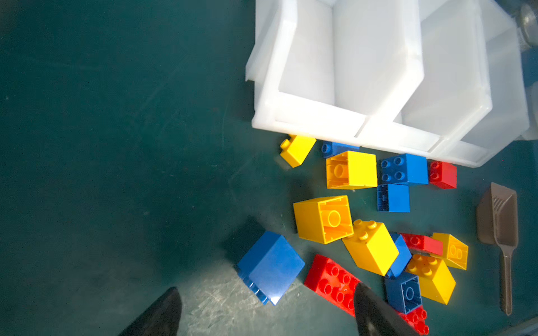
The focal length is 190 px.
### What is the camera-frame offset (left/right, up/down, forward/back) of the blue brick seen at (404, 169) relative to the yellow lego seen at (370, 246)? Measure in mm.
right: 57 millimetres, up: 71 millimetres, forward: 34 millimetres

### What camera-frame translation would place the blue lego seen at (271, 264) exactly where the blue brick seen at (404, 169) is (left/right, up/down, forward/back)? Measure in mm.
right: 153 millimetres, up: 70 millimetres, forward: 74 millimetres

